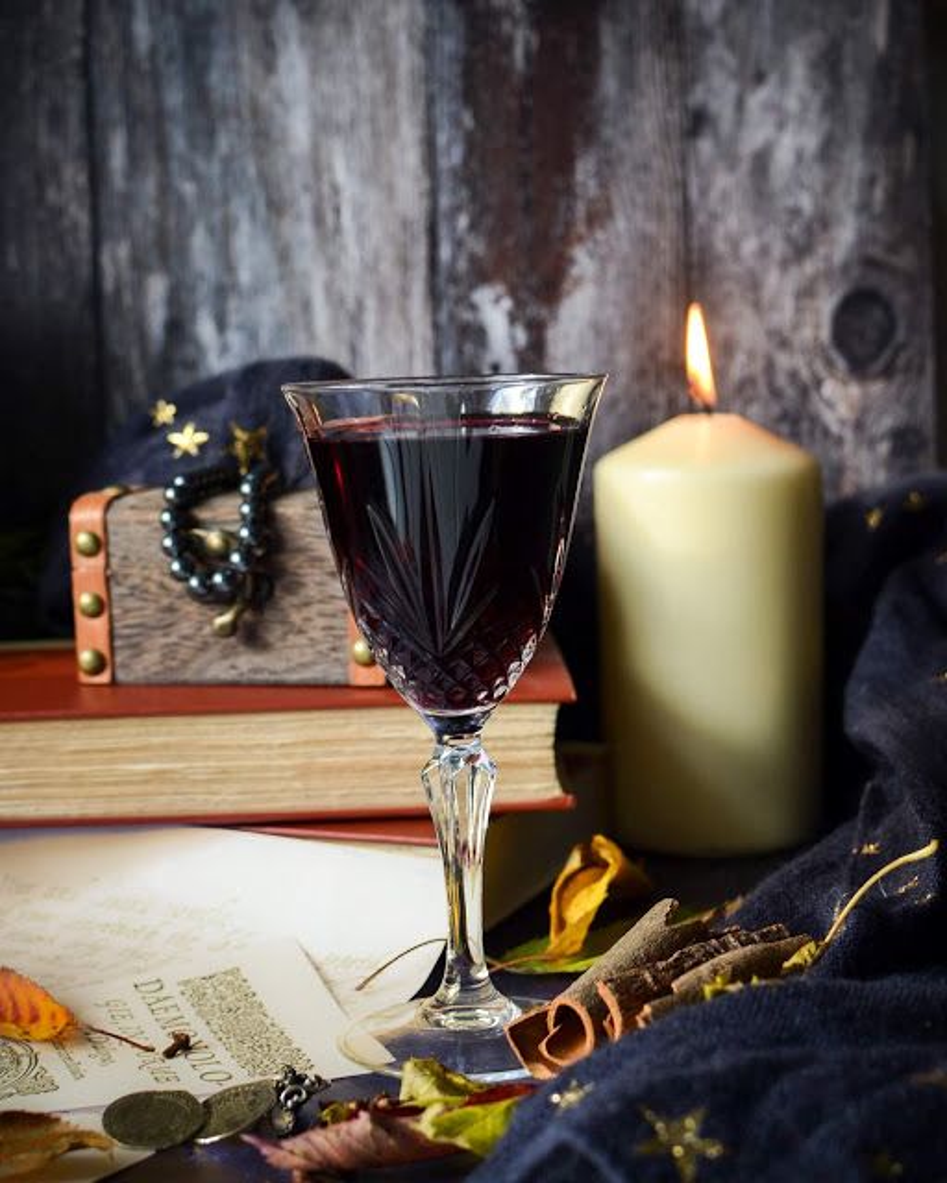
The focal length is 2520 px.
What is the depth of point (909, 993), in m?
0.615
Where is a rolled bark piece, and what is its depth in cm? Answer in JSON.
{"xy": [585, 997], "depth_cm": 65.5}
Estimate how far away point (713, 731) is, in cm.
84.5
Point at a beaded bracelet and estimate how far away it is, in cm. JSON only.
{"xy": [221, 549], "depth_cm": 80.6}
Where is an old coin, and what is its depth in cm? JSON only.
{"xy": [154, 1119], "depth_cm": 62.8}
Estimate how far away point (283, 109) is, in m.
0.975
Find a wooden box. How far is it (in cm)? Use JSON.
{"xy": [180, 625], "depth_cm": 81.8}
